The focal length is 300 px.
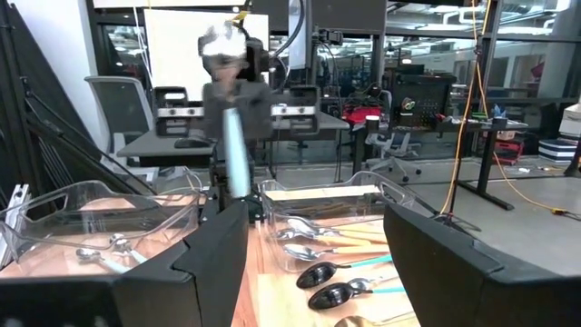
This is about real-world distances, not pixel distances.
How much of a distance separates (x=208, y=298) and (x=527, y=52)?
5.371 meters

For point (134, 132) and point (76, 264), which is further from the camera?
point (134, 132)

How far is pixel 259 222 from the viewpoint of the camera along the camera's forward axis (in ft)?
2.064

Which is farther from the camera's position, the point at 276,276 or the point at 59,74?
the point at 59,74

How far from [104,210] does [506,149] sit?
4454mm

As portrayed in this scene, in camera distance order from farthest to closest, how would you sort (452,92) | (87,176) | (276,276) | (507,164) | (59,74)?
(507,164)
(59,74)
(452,92)
(87,176)
(276,276)

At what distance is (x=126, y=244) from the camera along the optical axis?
51.7 centimetres

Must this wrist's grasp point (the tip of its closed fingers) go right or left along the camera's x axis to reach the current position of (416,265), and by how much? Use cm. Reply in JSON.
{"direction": "right", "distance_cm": 2.4}

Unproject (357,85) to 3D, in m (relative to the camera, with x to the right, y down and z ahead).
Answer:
(0.742, -0.936, 3.582)

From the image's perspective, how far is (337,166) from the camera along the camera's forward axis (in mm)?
3599

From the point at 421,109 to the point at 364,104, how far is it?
627 millimetres

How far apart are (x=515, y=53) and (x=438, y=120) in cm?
282.0

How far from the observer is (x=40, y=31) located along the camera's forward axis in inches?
102.99

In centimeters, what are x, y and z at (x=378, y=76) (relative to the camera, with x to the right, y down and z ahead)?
(98.1, -103.0, 351.9)

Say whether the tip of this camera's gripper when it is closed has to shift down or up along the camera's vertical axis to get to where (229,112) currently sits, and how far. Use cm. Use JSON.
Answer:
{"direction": "up", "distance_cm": 6.9}

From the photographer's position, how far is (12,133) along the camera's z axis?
20.12 inches

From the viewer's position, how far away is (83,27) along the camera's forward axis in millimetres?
2894

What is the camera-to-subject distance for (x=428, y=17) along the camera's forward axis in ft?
11.468

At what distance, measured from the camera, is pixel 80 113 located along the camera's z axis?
2.947 meters

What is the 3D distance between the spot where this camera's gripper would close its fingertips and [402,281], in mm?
34

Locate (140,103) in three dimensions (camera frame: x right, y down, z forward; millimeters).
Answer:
(-1027, -390, 1916)

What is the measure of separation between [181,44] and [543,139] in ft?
16.877

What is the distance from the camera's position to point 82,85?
2932 millimetres

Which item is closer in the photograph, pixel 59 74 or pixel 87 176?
pixel 87 176

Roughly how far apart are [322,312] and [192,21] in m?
2.898

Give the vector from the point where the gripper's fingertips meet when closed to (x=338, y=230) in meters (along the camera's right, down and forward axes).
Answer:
(0.072, 0.116, 0.475)

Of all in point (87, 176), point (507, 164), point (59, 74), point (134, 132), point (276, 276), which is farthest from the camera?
point (507, 164)
